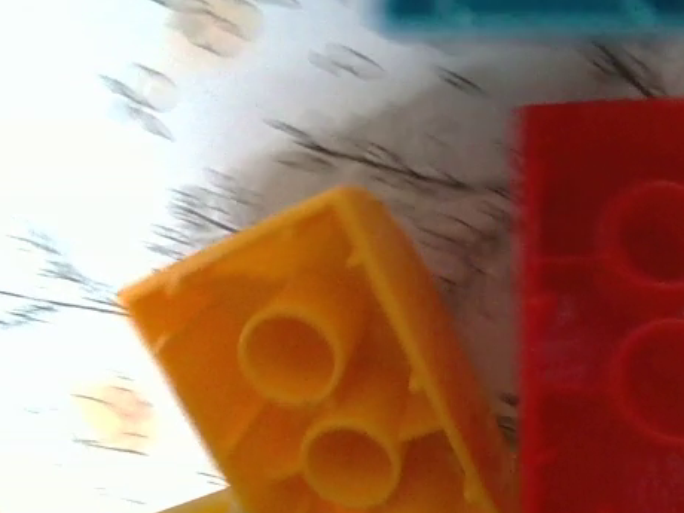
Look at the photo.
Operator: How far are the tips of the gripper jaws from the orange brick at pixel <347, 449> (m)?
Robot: 0.028 meters
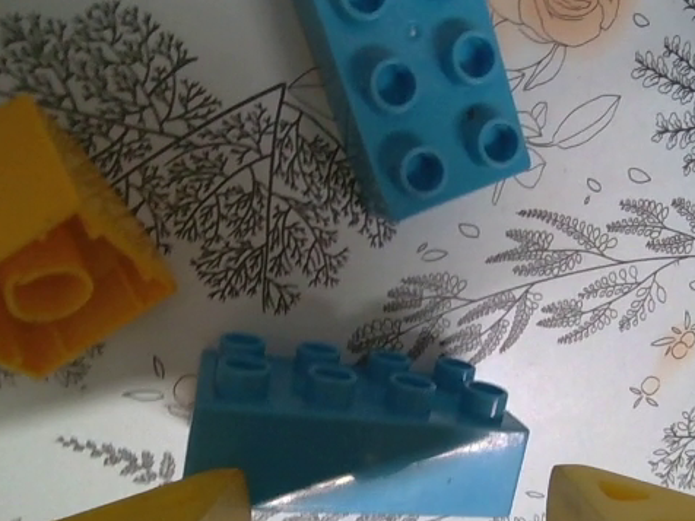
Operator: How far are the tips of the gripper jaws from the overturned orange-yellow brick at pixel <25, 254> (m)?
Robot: 0.072 meters
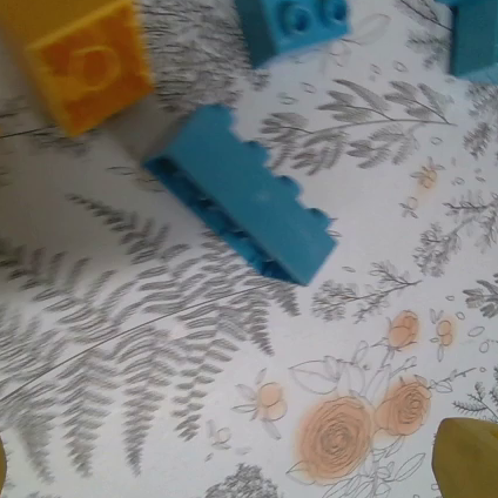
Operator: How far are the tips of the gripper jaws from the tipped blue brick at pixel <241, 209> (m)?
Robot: 0.070 meters
